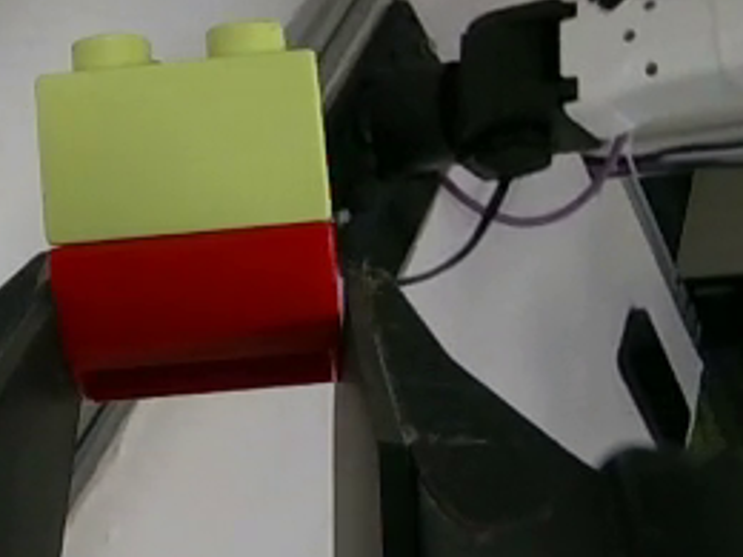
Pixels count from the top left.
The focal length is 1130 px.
Which way should the camera turn, left or right, for the yellow-green lego at pixel (192, 147) to still be visible after whatever is at the centre of the current view has left the frame? -> Left
Cropping in from just one edge, from which edge, bottom or top, would the red lego at pixel (224, 309) survive longer than the yellow-green lego at pixel (192, 147)? -> Top
